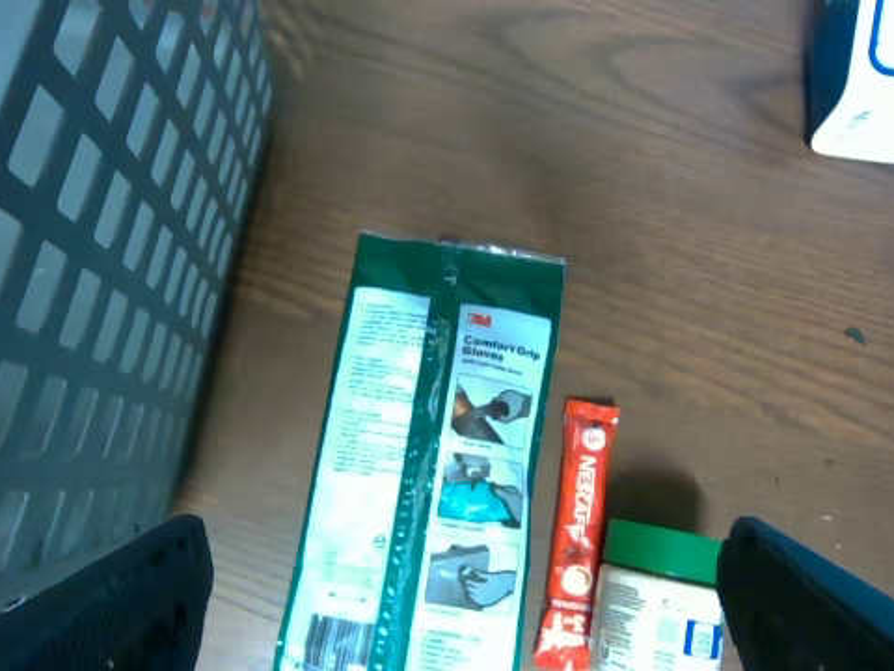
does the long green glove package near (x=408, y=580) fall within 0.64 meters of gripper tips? yes
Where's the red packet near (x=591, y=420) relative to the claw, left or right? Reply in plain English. Hmm, right.
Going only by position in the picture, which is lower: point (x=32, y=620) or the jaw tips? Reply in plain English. Point (x=32, y=620) is lower in the picture.
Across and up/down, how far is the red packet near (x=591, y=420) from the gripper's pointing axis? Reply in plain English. You'd move 0.082 meters to the right and 0.143 meters down.
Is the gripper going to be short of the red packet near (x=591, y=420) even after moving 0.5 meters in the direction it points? no
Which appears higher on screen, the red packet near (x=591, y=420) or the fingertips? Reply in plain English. In the picture, the red packet near (x=591, y=420) appears higher than the fingertips.
